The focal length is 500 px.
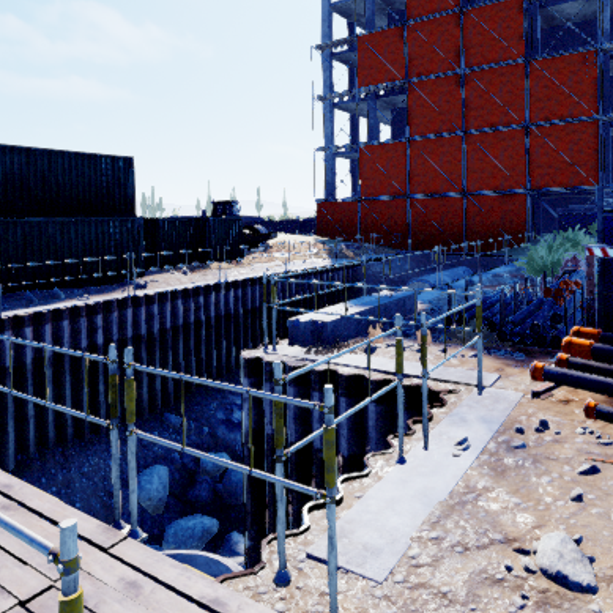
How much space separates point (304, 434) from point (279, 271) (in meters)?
15.0

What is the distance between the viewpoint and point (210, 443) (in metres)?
17.6

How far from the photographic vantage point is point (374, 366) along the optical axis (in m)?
8.14

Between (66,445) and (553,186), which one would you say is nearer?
(66,445)

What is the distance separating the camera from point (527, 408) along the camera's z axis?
6.19 meters

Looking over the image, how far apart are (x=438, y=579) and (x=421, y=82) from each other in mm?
33839

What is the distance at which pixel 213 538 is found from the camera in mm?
15253

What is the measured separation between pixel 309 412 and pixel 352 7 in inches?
1536

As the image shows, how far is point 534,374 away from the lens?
258 inches

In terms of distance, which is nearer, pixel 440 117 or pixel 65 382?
pixel 65 382

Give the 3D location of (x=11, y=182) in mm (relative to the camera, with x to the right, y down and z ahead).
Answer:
(-10380, -4528, 18174)

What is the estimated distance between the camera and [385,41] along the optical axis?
3295cm

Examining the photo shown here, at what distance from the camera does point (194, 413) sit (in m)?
18.4

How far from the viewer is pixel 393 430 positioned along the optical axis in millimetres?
7661

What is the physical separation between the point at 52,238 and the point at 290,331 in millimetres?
12493

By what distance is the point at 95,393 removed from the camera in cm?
1611

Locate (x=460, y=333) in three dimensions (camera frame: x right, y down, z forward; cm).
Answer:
(297, 46, 962)

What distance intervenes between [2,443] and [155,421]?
4461mm

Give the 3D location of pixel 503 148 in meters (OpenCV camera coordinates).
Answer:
(12.36, -9.89, 29.63)

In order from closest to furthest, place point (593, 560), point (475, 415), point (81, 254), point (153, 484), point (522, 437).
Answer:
1. point (593, 560)
2. point (522, 437)
3. point (475, 415)
4. point (153, 484)
5. point (81, 254)

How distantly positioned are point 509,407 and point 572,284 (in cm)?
618

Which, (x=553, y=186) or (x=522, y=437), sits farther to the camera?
(x=553, y=186)

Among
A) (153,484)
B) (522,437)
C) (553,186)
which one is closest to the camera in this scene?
(522,437)
